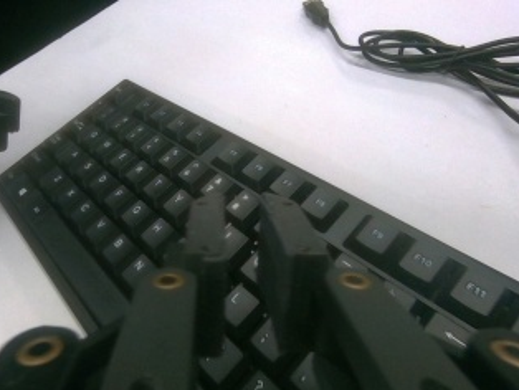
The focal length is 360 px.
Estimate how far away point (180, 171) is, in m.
0.207
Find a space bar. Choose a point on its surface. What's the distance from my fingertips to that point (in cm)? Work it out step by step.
Where the fingertips would meet: at (237, 219), depth ≈ 11.2 cm
Space bar: at (103, 301), depth ≈ 16.6 cm
Ahead = object depth - fingertip depth = 16.6 - 11.2 = 5.4 cm
Right of the fingertips ≈ -5.8 cm
Down from the fingertips ≈ 4.1 cm
Straight-line distance = √(ahead² + right² + down²) = √(5.4² + (-5.8)² + 4.1²) = 8.9 cm
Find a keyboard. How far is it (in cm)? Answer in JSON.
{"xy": [96, 194], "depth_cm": 20.9}
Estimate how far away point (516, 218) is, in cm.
16.0
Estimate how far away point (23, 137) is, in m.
0.303
